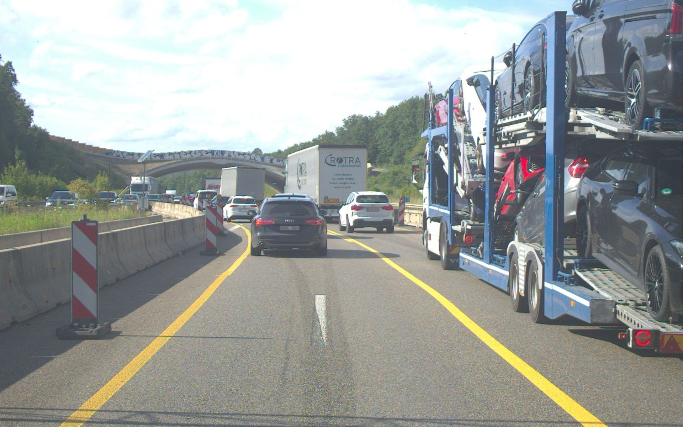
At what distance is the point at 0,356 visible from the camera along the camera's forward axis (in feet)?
37.0

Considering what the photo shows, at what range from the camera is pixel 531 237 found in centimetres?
1760

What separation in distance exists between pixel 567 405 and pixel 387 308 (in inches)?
292

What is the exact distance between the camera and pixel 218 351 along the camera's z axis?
11768 millimetres

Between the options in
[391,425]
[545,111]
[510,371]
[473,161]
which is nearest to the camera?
[391,425]

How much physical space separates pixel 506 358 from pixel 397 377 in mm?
1672

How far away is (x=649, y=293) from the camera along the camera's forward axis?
11.8 m

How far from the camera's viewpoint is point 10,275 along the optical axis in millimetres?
13673

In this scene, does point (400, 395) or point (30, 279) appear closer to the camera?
point (400, 395)

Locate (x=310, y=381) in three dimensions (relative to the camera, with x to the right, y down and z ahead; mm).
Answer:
(-230, 1381, 9861)

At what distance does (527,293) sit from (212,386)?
6.96m

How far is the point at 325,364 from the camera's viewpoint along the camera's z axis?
1100cm

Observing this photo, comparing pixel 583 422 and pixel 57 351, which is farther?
pixel 57 351

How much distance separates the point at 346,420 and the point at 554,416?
1.48 meters

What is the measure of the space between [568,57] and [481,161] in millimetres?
9769

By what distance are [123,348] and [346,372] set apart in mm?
2849

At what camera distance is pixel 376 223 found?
48181mm

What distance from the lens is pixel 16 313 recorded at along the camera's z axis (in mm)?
13188

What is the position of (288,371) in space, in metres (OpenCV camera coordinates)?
(-0.44, 1.39, 10.49)

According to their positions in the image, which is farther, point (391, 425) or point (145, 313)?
point (145, 313)

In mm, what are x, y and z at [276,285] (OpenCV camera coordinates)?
(-1014, 1243, 19865)

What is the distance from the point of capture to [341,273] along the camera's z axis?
22949 millimetres

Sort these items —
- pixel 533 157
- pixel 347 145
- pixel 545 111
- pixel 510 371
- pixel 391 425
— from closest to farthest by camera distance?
pixel 391 425
pixel 510 371
pixel 545 111
pixel 533 157
pixel 347 145
